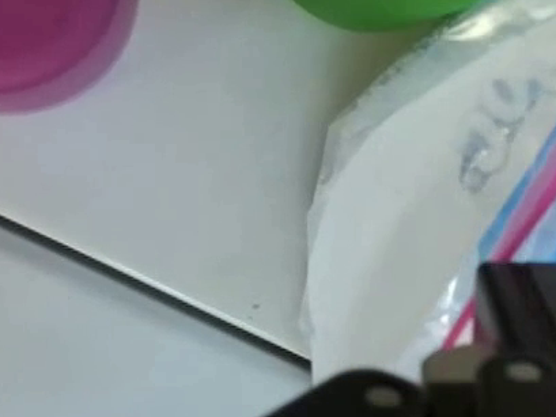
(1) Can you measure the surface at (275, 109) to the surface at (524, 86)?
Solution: 3.1 inches.
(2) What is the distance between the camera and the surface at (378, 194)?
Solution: 11.9 inches.
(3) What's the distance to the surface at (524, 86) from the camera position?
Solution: 12.1 inches.
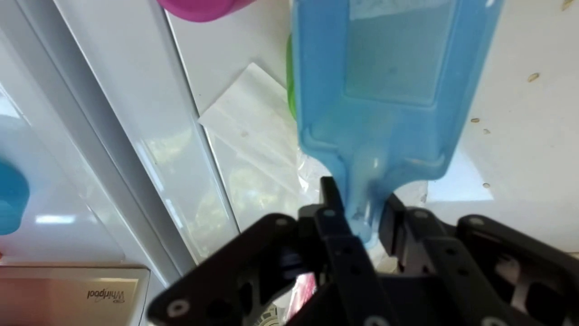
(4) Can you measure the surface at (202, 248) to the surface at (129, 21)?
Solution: 12.9 inches.
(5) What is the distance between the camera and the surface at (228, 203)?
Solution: 17.1 inches.
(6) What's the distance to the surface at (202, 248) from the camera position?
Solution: 19.5 inches.
